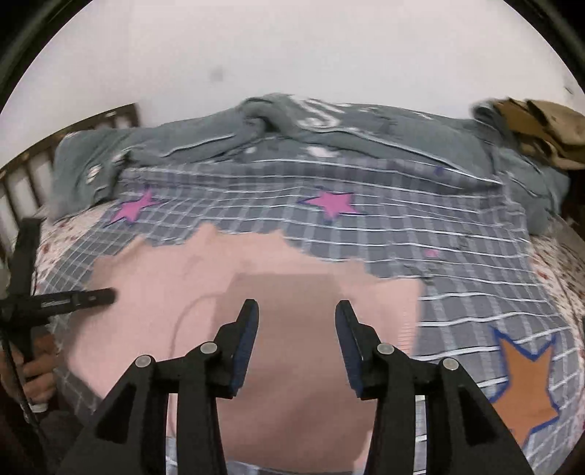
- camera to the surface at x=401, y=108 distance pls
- 0.602 meters.
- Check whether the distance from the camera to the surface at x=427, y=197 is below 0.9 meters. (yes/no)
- Yes.
